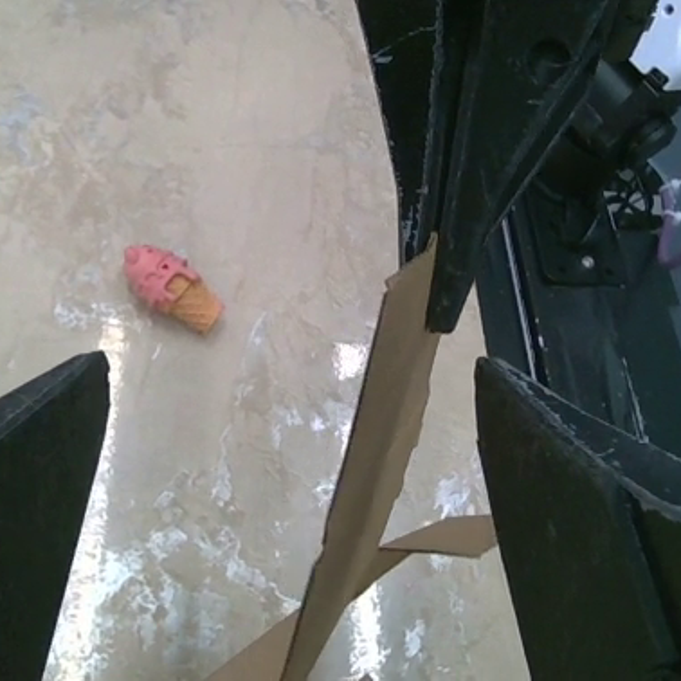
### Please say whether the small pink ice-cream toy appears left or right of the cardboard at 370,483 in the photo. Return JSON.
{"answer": "left"}

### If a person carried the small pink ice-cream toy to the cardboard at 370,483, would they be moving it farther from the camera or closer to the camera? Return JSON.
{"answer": "closer"}

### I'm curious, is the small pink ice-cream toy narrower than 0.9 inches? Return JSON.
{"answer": false}

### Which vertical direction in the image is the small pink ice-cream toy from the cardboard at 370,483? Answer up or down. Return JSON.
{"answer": "up"}

